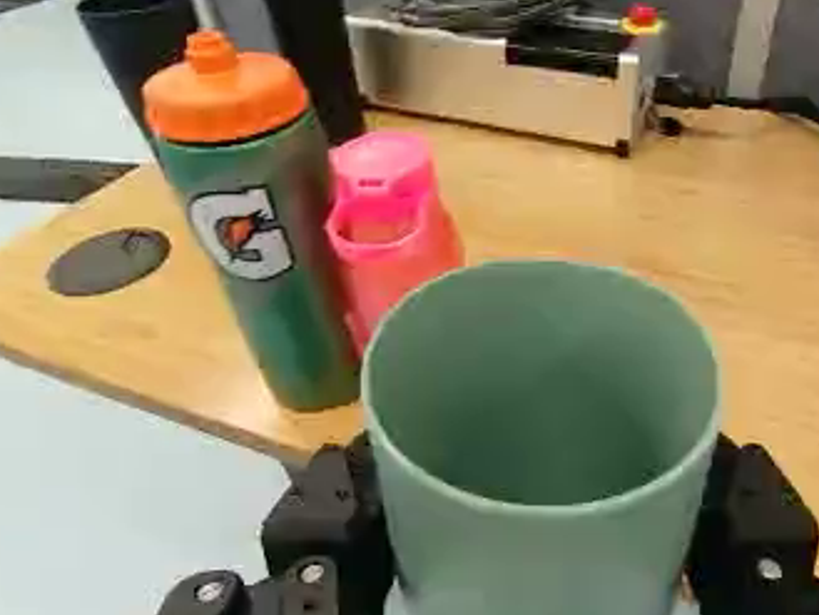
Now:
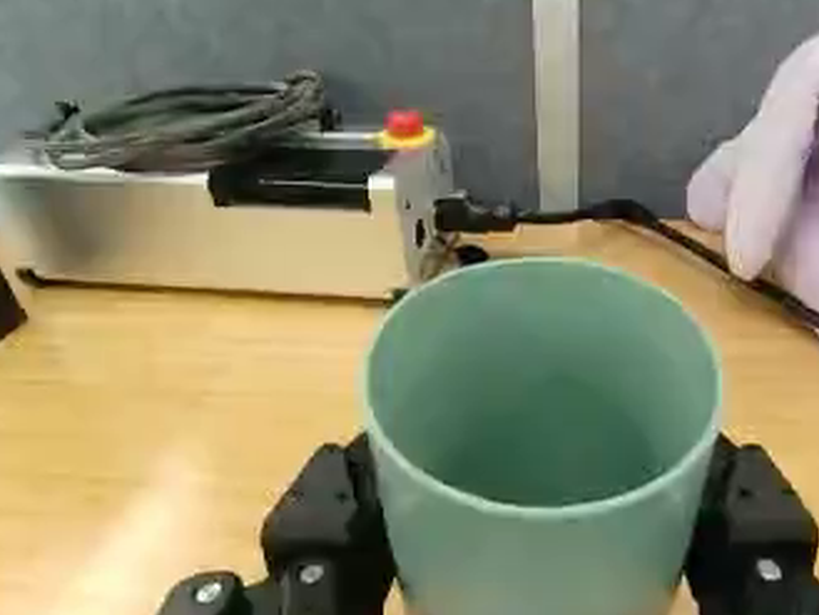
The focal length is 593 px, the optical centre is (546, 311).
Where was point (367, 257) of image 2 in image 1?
[604, 115]
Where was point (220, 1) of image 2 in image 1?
out of view
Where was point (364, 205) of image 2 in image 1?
[611, 74]
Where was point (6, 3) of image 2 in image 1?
out of view
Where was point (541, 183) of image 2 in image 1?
[732, 74]
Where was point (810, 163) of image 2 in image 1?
out of view
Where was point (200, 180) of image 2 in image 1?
[498, 44]
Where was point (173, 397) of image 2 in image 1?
[476, 188]
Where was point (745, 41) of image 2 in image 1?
out of view
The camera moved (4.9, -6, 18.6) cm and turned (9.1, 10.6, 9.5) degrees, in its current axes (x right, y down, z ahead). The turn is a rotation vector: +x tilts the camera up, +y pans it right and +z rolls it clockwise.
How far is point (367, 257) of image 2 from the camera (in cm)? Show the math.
Same point in image 1: (604, 115)
Lens distortion: small
With the camera's turn undone = (604, 115) rotated by (-9.1, -10.6, -9.5) degrees = (470, 217)
Shift in x = 470 - 367 = 103 px
Pixels from centre = 470 - 546 = -76 px
Depth = (focal length * move right - pixels from centre * move ahead) / shift = (593 * 4.9 - (-76) * 18.6) / 103 = (2905.7 - (-1413.6)) / 103 = 4319.3 / 103 = 41.9 cm
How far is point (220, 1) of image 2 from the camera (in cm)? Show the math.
Same point in image 1: out of view, so can't triangulate
Depth by eye ~ 53.2 cm
